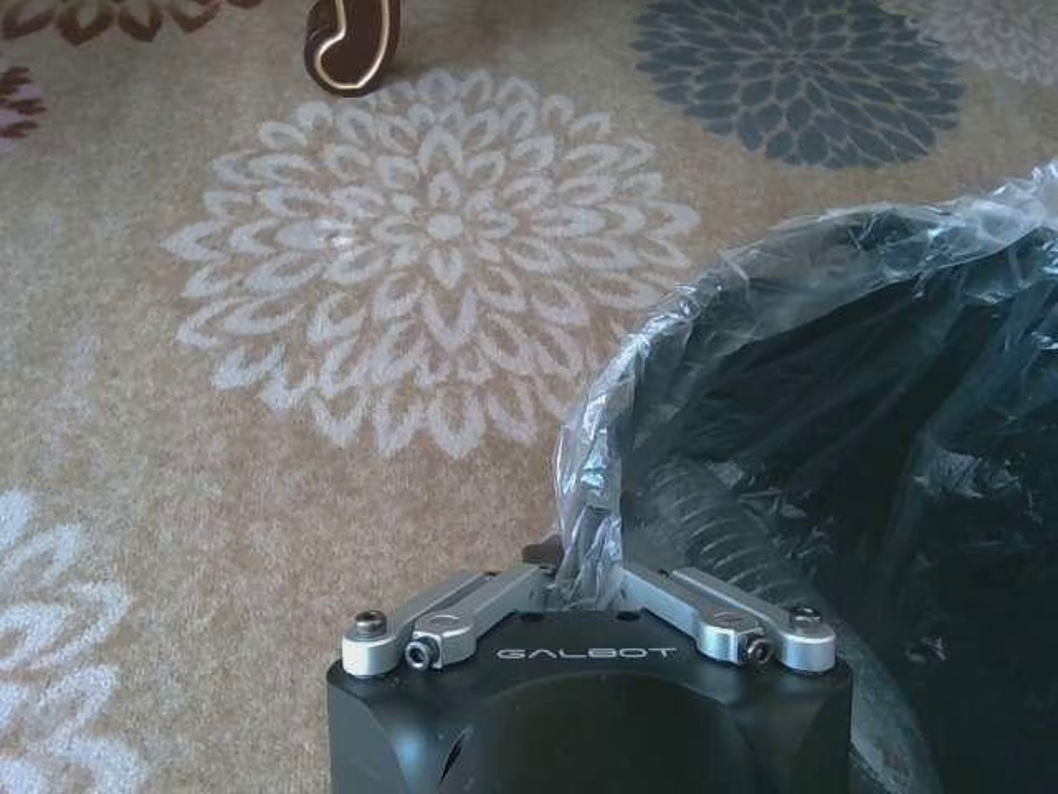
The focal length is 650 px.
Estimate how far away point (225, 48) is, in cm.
67.6
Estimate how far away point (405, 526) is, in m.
0.435
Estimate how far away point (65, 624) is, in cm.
38.9
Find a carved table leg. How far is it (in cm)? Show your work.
Pixel: (351, 37)
Endpoints: (306, 47), (395, 47)
Span in pixels = 395 - 306 = 89 px
Actual span: about 8.4 cm
Distance from the camera = focal length * actual span / span in pixels = 650 * 8.4 / 89 = 61.3 cm
